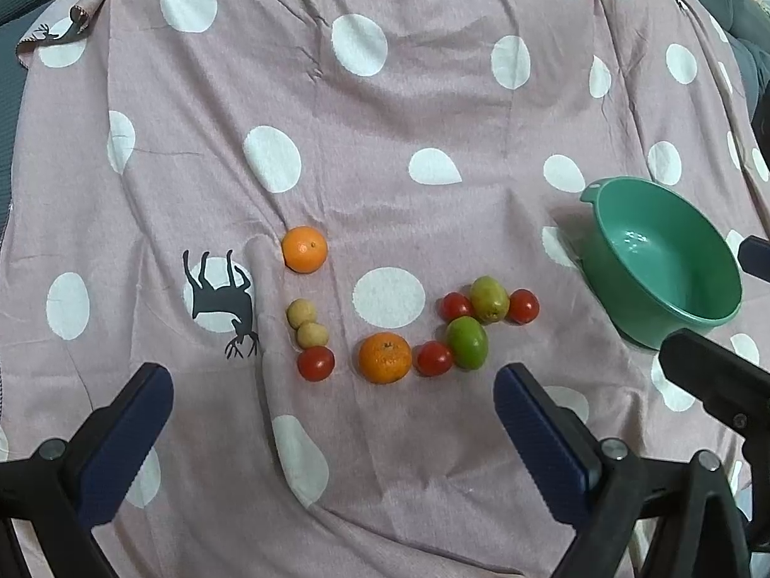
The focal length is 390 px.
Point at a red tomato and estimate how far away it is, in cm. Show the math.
Pixel: (316, 362)
Edges: (297, 367), (335, 361)
Apparent size = sqrt((335 - 297)^2 + (367 - 361)^2) = 38 px
Physical size ≈ 3.1 cm
Depth = focal length * physical size / apparent size = 390 * 3.1 / 38 = 31.8 cm
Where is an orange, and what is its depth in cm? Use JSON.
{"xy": [304, 250], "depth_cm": 36.6}
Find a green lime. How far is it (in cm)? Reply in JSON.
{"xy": [466, 342], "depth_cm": 29.3}
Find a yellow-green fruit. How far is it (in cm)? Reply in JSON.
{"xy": [490, 299], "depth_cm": 31.5}
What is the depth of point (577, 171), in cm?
47.7
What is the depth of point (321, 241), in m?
0.374
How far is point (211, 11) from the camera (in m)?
0.335
